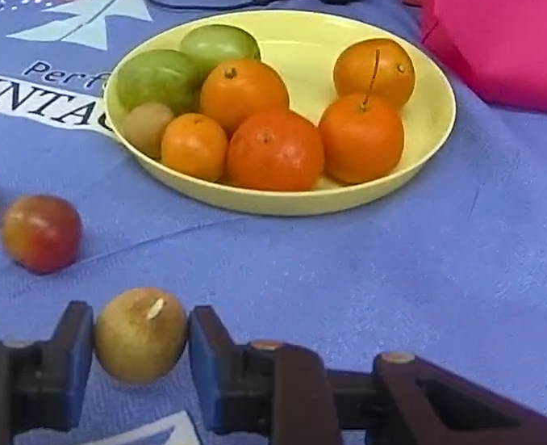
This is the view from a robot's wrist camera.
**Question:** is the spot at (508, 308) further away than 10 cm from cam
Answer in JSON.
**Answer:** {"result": true}

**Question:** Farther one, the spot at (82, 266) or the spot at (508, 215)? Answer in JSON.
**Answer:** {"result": "spot at (508, 215)"}

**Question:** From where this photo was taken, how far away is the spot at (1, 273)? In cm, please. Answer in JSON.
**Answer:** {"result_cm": 21.6}

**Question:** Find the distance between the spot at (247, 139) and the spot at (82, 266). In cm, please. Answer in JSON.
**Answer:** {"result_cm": 8.6}

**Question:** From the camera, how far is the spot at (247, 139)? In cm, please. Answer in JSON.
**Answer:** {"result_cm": 25.0}

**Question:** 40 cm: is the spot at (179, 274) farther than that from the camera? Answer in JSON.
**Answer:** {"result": false}

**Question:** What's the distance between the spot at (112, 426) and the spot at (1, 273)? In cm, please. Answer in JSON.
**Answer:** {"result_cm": 8.9}

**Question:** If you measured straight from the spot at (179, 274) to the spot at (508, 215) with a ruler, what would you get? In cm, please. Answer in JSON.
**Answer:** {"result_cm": 14.8}

